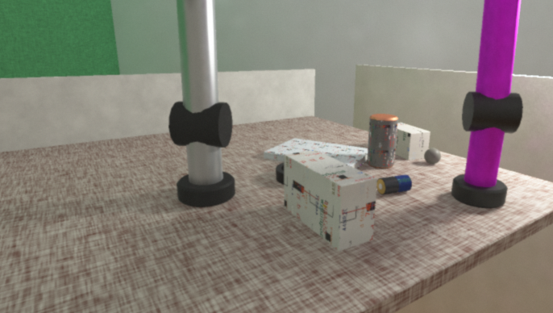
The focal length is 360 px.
The distance between the lens and the battery seen at (394, 184) is 676 mm.
Seen from the camera, the ball seen at (432, 156) lies at a depth of 841 mm.
Depth comparison of the can seen at (382, 140) and the surface at (446, 135): the farther is the surface at (446, 135).
